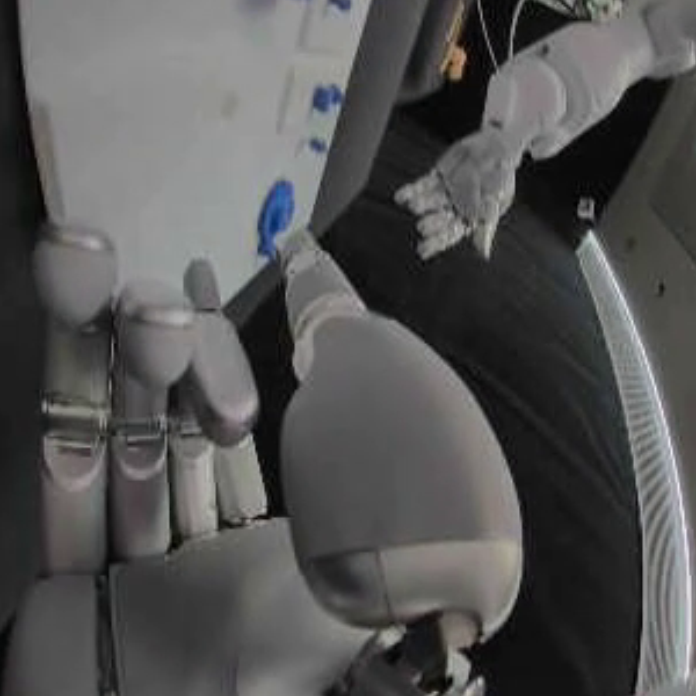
[INFO] pixel (82, 200) distance to camera (cm): 11.0
[INFO] the board at (138, 45) depth (cm): 9.7
[INFO] pixel (26, 465) camera distance (cm): 13.5
[INFO] farthest of pixel (3, 495) and pixel (263, 98): pixel (263, 98)
[INFO] farther of pixel (497, 100) and pixel (414, 156): pixel (414, 156)
[INFO] viewer distance to pixel (544, 314) (cm): 167.6
[INFO] estimated 3D distance, pixel (414, 156) to the board at (138, 45) (cm): 231.8
